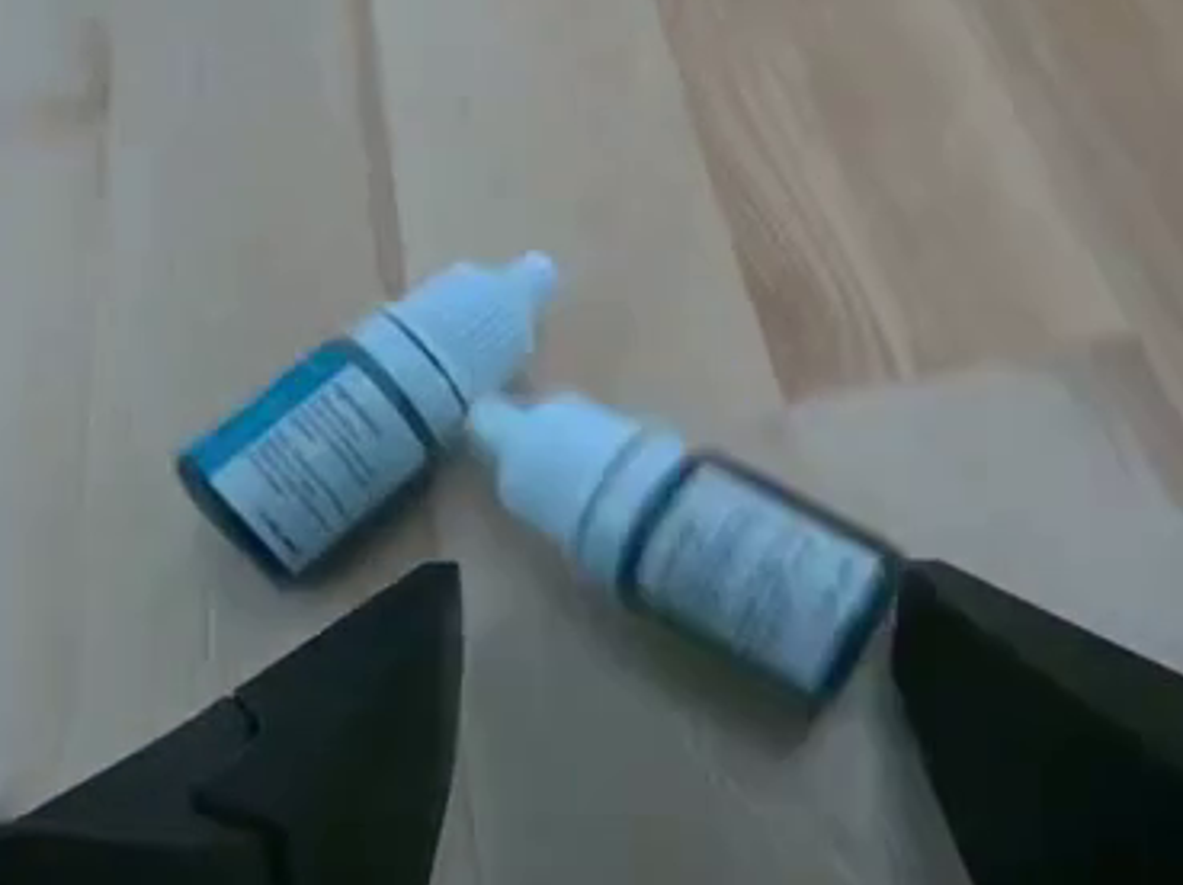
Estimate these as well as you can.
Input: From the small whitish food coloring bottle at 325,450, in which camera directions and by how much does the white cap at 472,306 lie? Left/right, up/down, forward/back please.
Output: 1.4cm to the right, 1.6cm up, 1.1cm forward
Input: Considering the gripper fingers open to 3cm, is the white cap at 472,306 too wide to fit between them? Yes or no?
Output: No
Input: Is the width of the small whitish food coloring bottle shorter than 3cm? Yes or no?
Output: Yes
